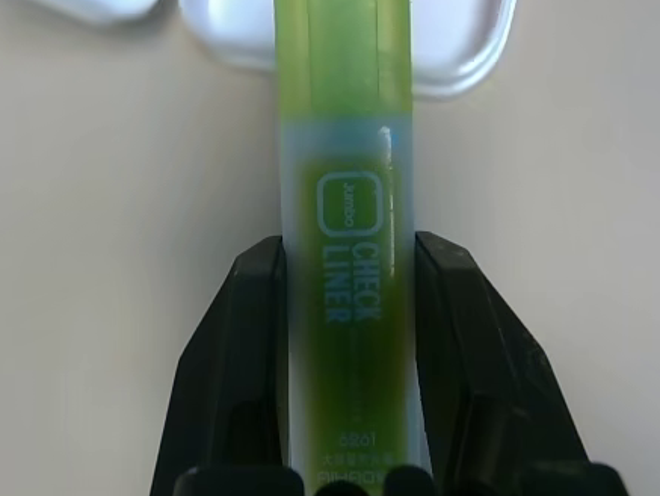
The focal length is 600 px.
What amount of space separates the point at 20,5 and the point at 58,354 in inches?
4.19

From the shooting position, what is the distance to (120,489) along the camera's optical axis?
0.175m

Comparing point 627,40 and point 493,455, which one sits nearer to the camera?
point 493,455

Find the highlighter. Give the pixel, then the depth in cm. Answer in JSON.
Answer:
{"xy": [351, 215], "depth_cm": 10.6}

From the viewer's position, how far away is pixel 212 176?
16.8 centimetres

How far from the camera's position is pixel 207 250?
16.9cm

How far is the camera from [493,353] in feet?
0.275

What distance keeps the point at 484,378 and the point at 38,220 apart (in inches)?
5.79

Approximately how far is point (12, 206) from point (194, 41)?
0.075 metres

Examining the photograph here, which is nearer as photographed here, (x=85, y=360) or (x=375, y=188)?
(x=375, y=188)

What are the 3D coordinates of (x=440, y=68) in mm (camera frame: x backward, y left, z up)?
(-157, -29, 47)

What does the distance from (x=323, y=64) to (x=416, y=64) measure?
0.201ft

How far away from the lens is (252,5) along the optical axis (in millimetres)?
162

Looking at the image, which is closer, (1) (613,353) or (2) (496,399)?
(2) (496,399)

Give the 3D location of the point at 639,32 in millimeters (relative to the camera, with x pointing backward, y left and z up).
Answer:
(-150, -77, 54)

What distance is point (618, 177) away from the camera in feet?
0.498

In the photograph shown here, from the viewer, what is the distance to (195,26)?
16.3 cm

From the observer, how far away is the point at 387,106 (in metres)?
0.104
